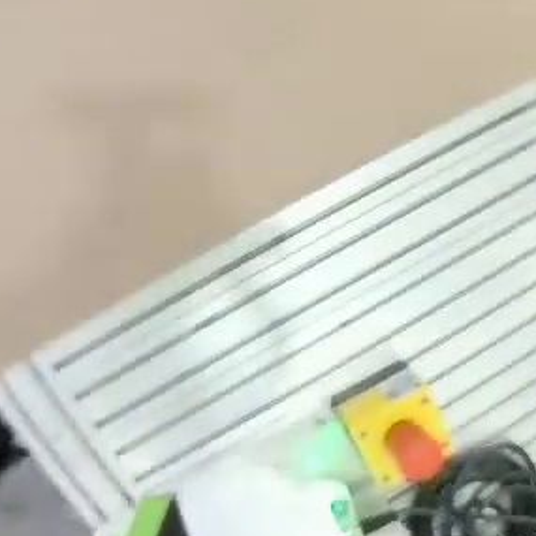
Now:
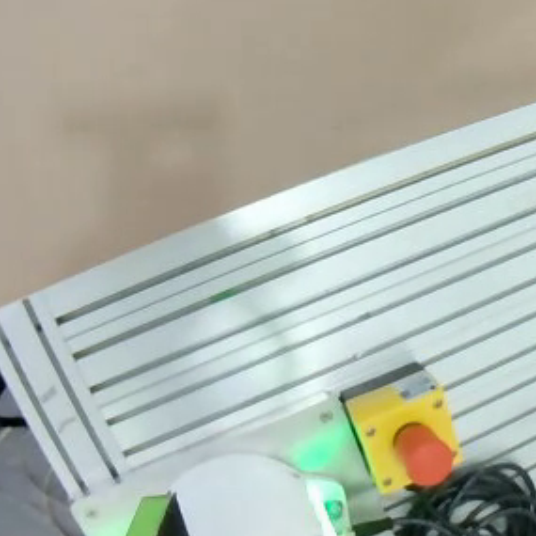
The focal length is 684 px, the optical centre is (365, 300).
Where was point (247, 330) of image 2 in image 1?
[237, 349]
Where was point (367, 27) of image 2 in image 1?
[301, 64]
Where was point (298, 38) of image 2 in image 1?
[235, 86]
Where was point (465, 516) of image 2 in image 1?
[468, 497]
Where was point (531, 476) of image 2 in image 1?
[528, 452]
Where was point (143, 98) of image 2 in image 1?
[98, 166]
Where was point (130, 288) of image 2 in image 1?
[119, 327]
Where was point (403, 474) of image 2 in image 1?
[398, 471]
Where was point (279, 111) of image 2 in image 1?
[227, 159]
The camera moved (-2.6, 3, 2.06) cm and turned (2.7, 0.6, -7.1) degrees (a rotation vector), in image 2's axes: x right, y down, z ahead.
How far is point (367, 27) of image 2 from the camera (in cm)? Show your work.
Match in image 1: (301, 64)
Lens distortion: too large to triangulate
Depth by eye ≈ 35.5 cm
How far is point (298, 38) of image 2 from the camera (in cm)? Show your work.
Match in image 1: (235, 86)
Lens distortion: too large to triangulate
Depth by eye ≈ 34.7 cm
